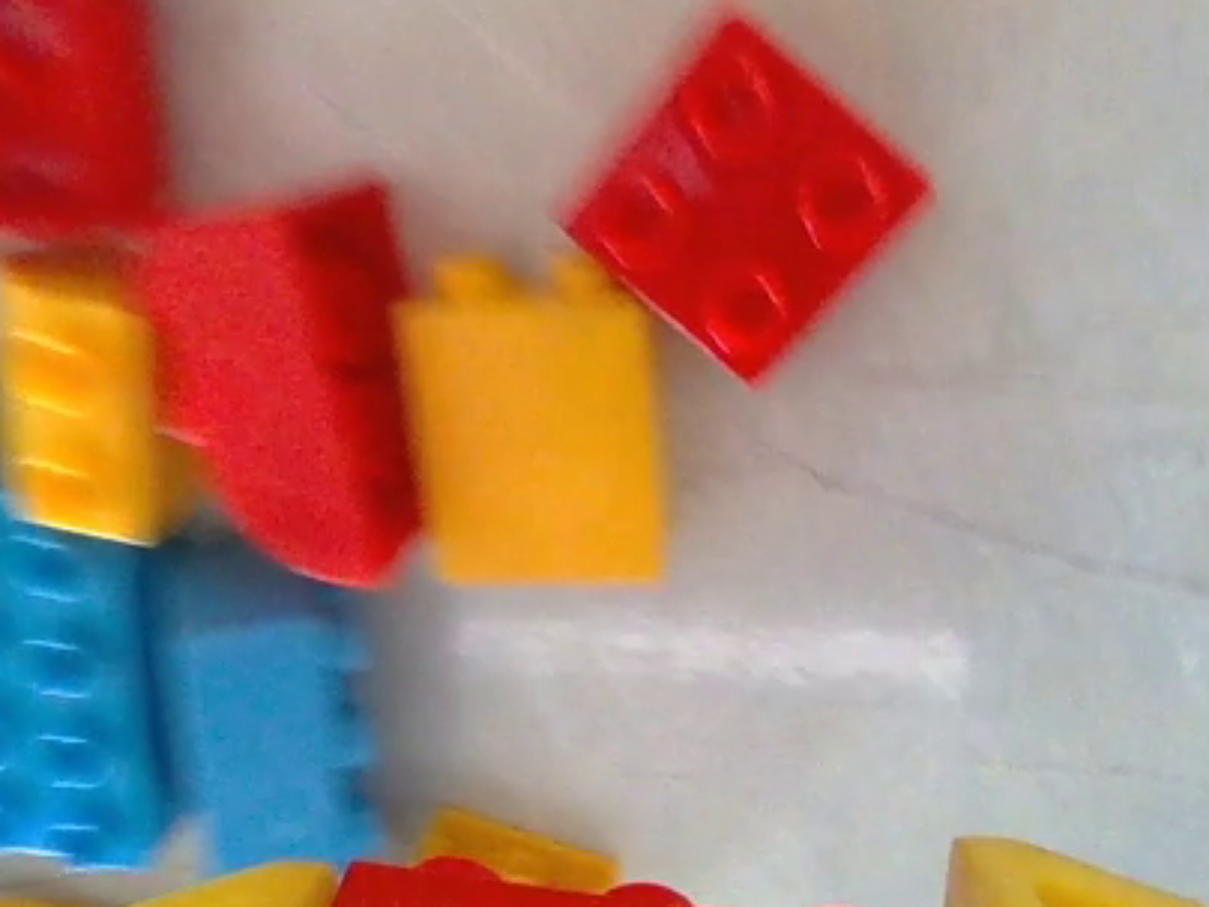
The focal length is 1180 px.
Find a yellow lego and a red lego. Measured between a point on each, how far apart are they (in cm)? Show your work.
Yellow lego: pixel (528, 384), depth ≈ 14.9 cm
Red lego: pixel (755, 196), depth ≈ 13.0 cm
Offset in the image plane ≈ 3.3 cm
Depth offset = 14.9 − 13.0 = 1.9 cm
Total distance = √(offset in the image plane² + depth offset²) = √(3.3² + 1.9²) = 3.8 cm
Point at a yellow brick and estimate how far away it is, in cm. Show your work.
Pixel: (528, 857)
Opposite edges: (429, 832), (613, 871)
Size in pixels = √((613 − 429)² + (871 − 832)²) = 188 px
Physical size ≈ 3.1 cm
Depth = focal length × physical size ÷ size in pixels = 1180 × 3.1 ÷ 188 = 19.5 cm
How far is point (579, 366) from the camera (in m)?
0.147
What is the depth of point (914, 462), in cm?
16.0
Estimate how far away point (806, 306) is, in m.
0.133
